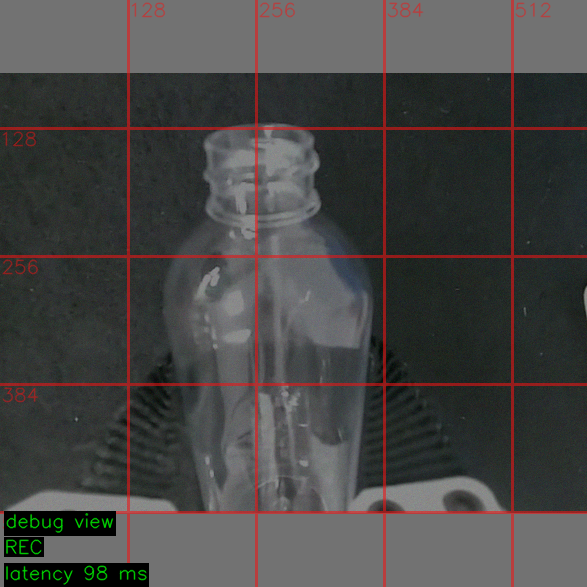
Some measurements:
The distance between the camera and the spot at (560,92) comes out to 7.1 inches.
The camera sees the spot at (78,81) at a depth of 6.4 inches.
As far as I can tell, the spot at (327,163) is 6.9 inches from the camera.
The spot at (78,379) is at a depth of 7.1 inches.
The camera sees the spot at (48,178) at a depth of 6.5 inches.
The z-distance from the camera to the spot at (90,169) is 6.6 inches.
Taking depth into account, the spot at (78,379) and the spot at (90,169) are 3.0 inches apart.
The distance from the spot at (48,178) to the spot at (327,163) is 3.9 inches.
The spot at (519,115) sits 7.1 inches from the camera.
